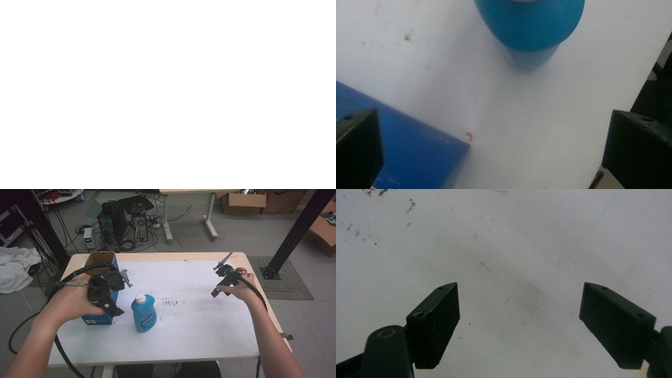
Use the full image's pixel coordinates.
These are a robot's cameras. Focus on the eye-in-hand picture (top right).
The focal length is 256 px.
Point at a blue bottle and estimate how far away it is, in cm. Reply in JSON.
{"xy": [527, 6], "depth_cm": 10.7}
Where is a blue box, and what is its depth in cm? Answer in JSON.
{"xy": [413, 152], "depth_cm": 21.8}
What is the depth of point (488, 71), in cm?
28.6
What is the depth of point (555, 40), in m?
0.12
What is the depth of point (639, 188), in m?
0.08
